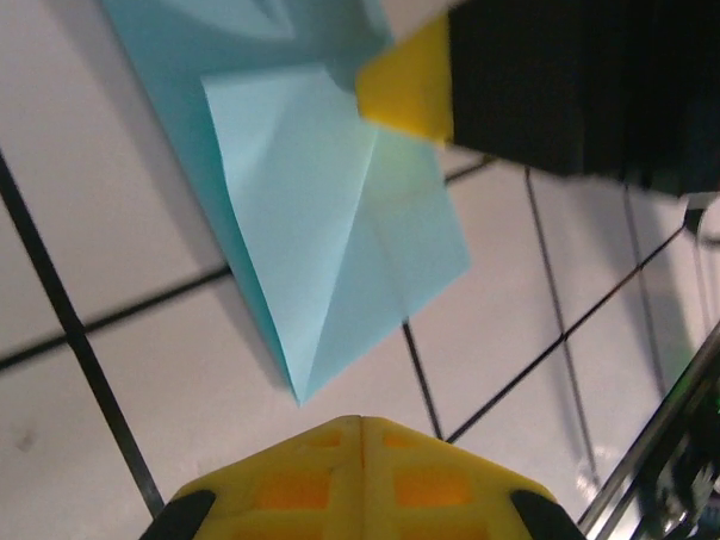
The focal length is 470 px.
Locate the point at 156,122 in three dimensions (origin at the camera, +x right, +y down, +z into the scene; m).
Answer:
(-0.055, -0.040, 0.125)

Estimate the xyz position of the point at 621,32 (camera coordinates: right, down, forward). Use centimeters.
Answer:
(6.3, -5.7, 11.4)

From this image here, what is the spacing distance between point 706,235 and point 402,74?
0.37 metres

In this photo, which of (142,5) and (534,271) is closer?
(142,5)

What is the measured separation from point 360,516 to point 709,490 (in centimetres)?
38.3

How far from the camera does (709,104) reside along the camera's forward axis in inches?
4.00

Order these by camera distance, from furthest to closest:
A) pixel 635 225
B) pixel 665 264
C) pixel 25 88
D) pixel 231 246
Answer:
1. pixel 665 264
2. pixel 635 225
3. pixel 231 246
4. pixel 25 88

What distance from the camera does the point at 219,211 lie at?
0.446 feet

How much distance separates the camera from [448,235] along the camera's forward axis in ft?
0.64

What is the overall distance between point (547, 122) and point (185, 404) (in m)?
0.12

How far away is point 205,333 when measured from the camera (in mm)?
133

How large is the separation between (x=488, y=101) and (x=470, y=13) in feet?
0.07

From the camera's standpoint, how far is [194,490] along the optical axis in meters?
0.06

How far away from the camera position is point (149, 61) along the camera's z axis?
124mm

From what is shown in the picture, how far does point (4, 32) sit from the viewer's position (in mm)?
105

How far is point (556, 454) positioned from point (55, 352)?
0.23 meters

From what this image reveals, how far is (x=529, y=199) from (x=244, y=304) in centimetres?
15.5

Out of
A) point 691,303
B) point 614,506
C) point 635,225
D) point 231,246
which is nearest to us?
point 231,246

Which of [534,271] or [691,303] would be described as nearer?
[534,271]

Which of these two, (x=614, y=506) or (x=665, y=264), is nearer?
(x=614, y=506)

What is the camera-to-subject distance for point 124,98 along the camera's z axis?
0.395 ft

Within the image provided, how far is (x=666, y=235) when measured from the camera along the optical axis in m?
0.34

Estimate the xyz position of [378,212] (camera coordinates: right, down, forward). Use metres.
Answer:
(0.007, -0.021, 0.173)
